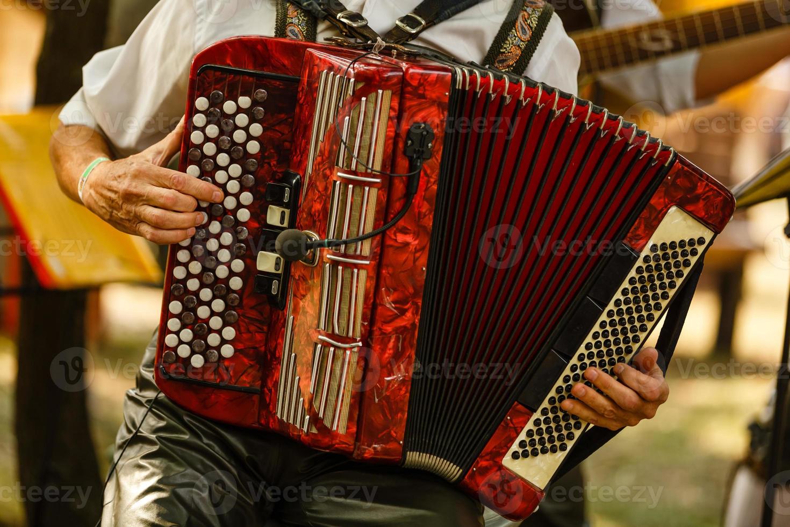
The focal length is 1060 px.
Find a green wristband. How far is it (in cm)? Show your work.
Position in the image: (87, 173)
Edge pixels: (77, 193), (100, 157)
Apparent size = √((100 - 77)² + (193 - 157)²) = 43 px
Physical size ≈ 4.7 cm
Distance from the camera = focal length · physical size / apparent size = 1060 · 4.7 / 43 = 115.9 cm
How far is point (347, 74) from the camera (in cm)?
95.0
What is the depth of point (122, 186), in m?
1.090
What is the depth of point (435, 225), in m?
0.984
